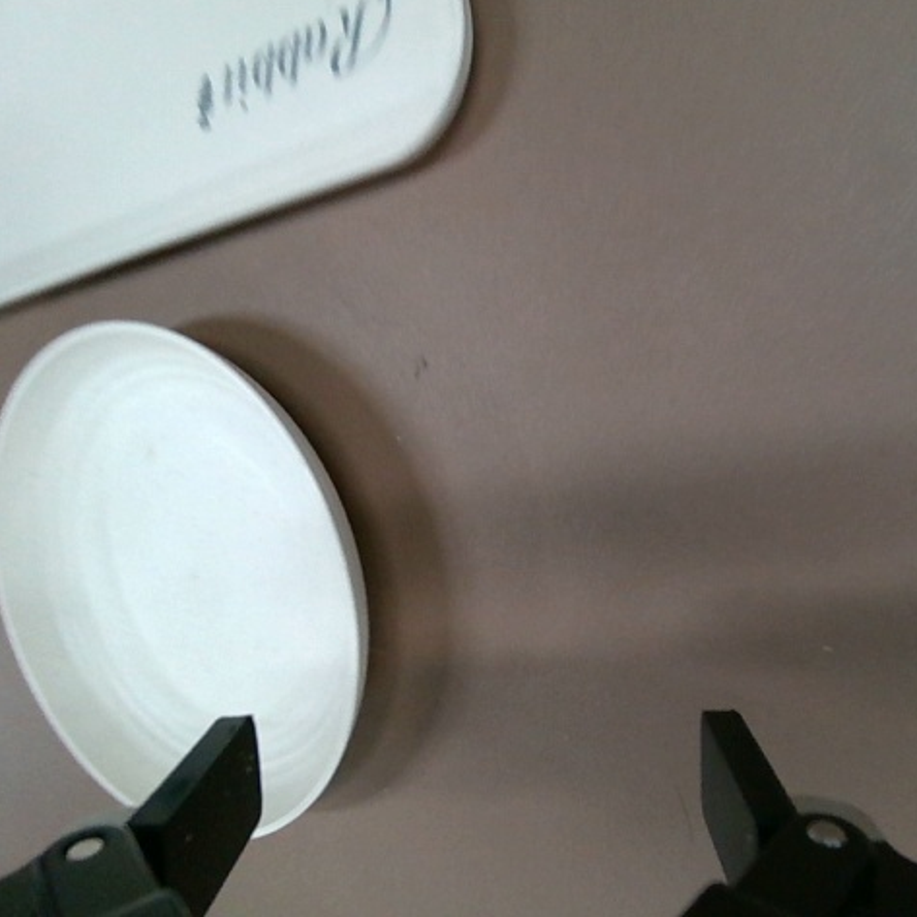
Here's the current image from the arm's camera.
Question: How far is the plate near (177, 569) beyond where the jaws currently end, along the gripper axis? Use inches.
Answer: Still 5.6 inches.

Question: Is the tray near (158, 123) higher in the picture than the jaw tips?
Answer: Yes.

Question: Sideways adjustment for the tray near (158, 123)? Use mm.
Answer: Close to 125 millimetres to the left.

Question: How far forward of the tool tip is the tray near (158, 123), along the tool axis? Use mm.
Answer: 131 millimetres in the pointing direction.

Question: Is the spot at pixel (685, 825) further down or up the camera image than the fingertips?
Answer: In the camera image, the spot at pixel (685, 825) appears further down.

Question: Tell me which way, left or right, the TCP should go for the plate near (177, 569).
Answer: Should be left.

